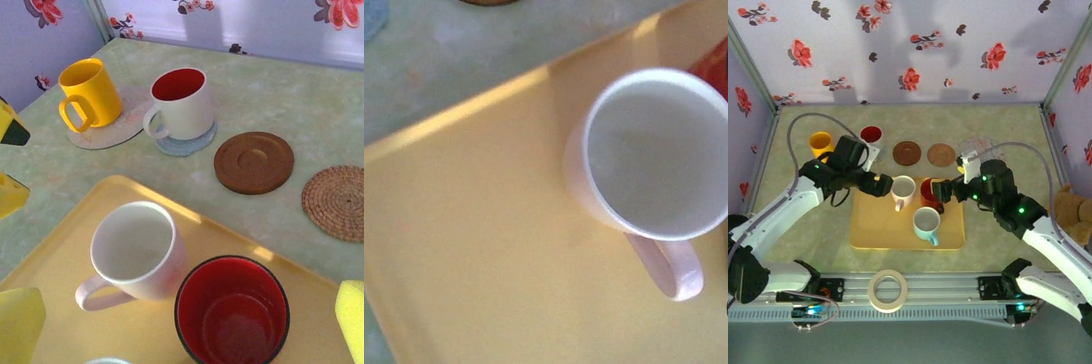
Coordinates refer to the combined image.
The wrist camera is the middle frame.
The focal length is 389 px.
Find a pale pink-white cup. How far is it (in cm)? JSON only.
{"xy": [664, 156], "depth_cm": 24.0}
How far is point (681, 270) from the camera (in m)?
0.186
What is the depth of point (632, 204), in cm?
25.9
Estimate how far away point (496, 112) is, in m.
0.277
